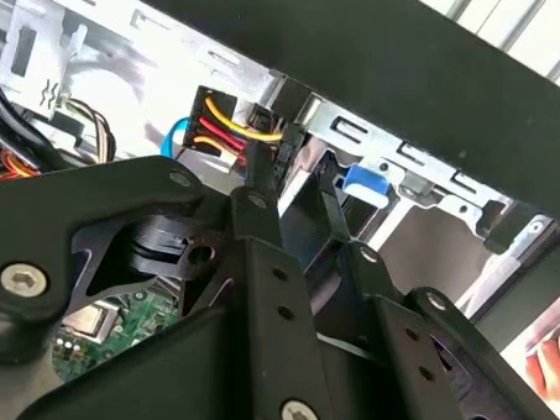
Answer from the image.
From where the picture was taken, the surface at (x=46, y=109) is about 10 inches away.
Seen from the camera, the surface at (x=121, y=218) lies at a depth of 4 inches.
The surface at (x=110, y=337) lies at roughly 16 inches from the camera.
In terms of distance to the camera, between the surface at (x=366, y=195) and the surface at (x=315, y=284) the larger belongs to the surface at (x=366, y=195).
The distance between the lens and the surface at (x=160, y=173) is 4 inches.
